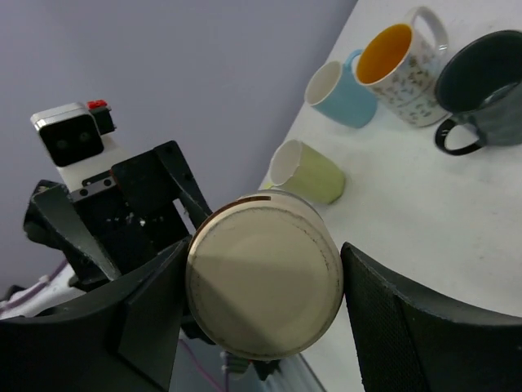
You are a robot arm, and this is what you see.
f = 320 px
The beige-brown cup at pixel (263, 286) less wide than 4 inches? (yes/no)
Yes.
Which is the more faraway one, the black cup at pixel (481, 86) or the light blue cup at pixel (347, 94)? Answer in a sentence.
Of the black cup at pixel (481, 86) and the light blue cup at pixel (347, 94), the more remote from the camera is the light blue cup.
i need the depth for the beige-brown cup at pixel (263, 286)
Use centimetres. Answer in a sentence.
The beige-brown cup at pixel (263, 286) is at a depth of 12.4 centimetres.
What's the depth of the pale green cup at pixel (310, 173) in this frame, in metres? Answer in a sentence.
The pale green cup at pixel (310, 173) appears at a camera distance of 0.489 metres.
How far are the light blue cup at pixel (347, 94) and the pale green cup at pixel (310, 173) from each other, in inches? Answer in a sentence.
The straight-line distance between the light blue cup at pixel (347, 94) and the pale green cup at pixel (310, 173) is 5.5 inches.
